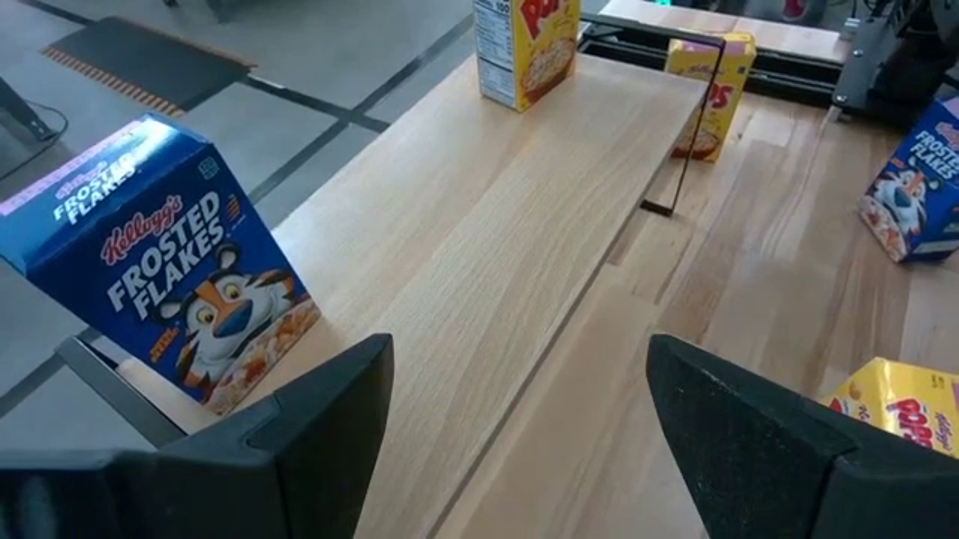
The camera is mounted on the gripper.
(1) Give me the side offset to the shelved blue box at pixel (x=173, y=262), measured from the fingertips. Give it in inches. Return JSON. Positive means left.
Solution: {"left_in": 5.1}
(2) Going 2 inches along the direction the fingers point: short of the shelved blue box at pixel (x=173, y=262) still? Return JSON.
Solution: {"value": true}
